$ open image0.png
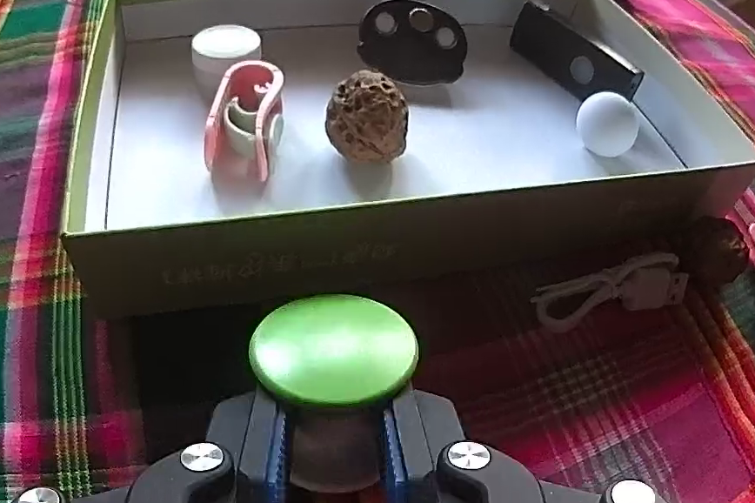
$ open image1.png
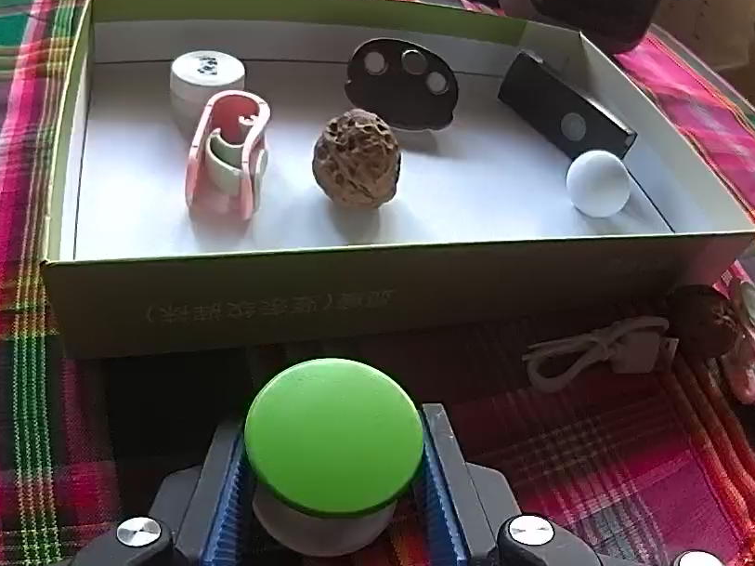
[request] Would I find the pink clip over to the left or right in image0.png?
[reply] Left.
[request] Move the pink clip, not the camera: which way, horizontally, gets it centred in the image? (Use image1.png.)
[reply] Right.
